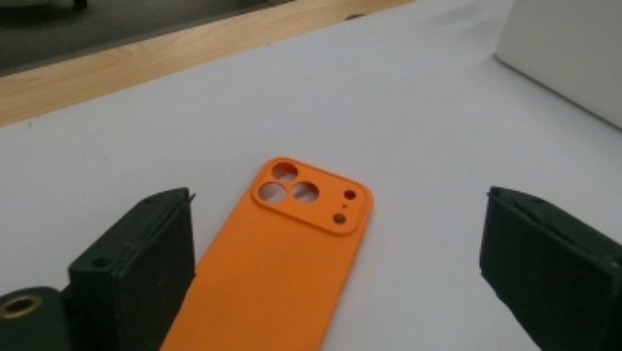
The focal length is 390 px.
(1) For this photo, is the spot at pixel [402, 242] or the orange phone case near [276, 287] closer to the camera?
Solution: The orange phone case near [276, 287].
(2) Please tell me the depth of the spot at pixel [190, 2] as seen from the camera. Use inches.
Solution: Roughly 65.6 in.
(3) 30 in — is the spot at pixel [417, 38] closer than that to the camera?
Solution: Yes.
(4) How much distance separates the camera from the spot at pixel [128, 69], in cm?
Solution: Roughly 36.1 cm.
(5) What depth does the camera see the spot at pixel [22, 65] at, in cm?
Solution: Roughly 129.3 cm.
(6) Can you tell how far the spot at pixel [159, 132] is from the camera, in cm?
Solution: Roughly 28.3 cm.
